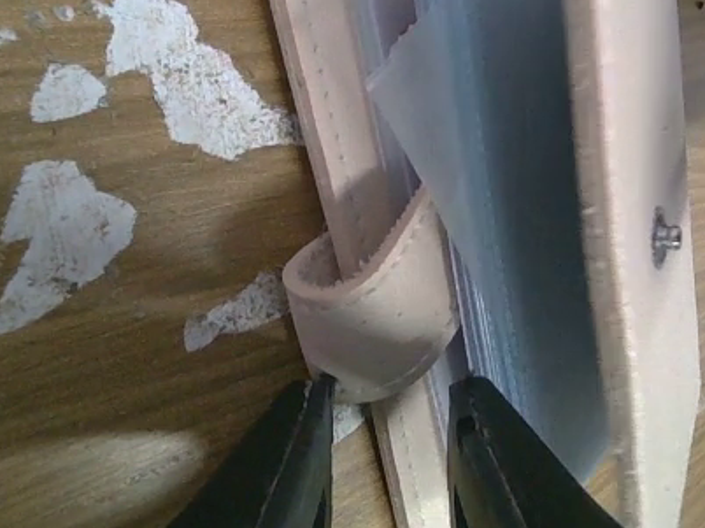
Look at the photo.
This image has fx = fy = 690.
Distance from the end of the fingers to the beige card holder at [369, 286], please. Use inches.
1.1 in
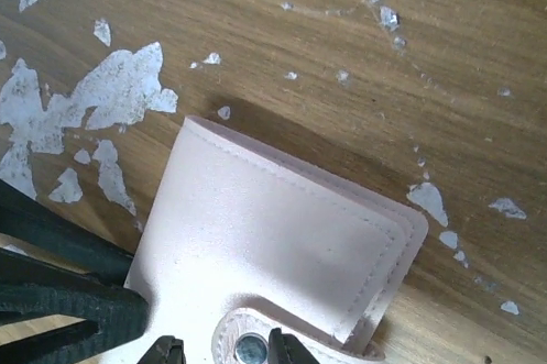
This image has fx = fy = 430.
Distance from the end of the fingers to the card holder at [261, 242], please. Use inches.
1.5 in
